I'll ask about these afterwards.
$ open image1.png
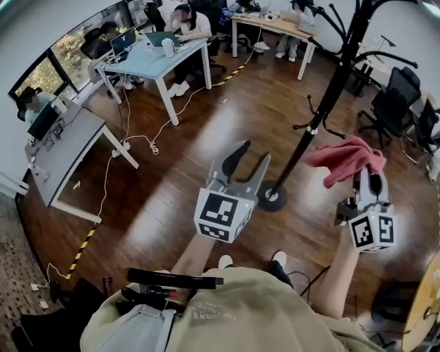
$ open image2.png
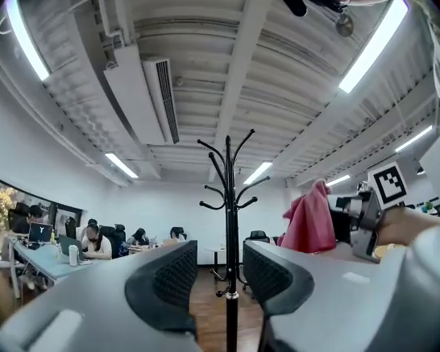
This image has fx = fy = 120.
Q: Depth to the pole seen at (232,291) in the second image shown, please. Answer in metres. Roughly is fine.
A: It's roughly 0.4 m from the lens.
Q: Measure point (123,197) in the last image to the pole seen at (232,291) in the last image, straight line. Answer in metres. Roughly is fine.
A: Around 4.2 m, point to point.
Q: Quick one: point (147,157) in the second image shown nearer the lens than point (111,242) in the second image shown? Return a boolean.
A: false
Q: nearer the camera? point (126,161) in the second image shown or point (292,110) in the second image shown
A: Point (292,110) in the second image shown is closer.
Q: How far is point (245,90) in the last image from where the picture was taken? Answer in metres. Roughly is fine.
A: Point (245,90) in the last image sits about 1.5 m away.
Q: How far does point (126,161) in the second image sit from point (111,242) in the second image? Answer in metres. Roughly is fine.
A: Somewhere around 2.2 m.
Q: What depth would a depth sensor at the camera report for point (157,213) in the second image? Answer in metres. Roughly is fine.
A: I'd estimate 3.2 m.
